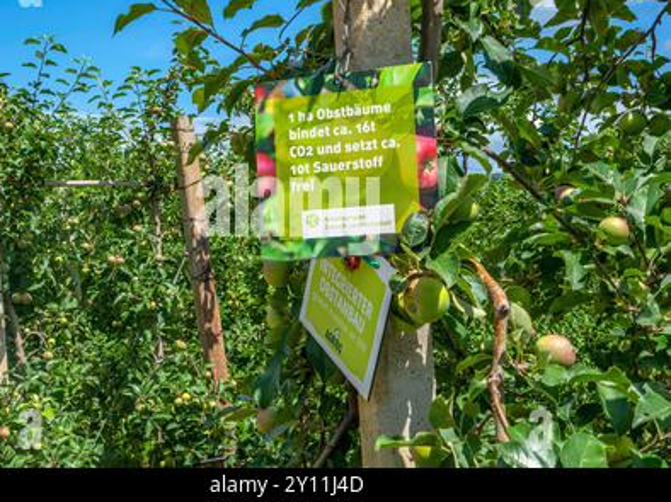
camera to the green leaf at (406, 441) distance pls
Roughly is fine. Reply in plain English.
The z-distance from the camera to the green leaf at (406, 441) is 1.7 metres.
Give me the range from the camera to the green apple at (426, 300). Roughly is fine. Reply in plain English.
The green apple at (426, 300) lies at roughly 1.8 metres from the camera.
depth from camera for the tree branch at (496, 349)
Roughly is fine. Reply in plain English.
The camera is separated from the tree branch at (496, 349) by 1.8 metres.
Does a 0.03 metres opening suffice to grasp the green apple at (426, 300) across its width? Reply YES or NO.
NO
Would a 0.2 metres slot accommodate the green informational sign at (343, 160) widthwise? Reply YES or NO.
NO
